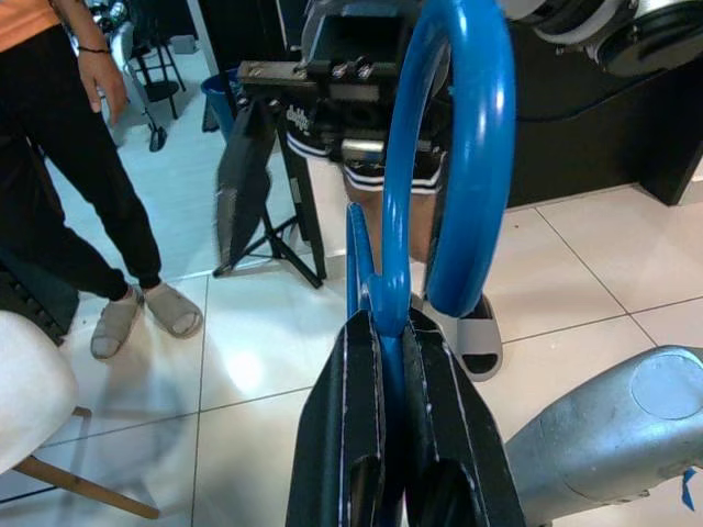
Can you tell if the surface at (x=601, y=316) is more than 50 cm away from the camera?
Yes.
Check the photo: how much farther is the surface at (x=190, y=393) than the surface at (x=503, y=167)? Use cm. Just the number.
100.1
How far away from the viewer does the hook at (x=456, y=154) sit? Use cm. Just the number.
6.6
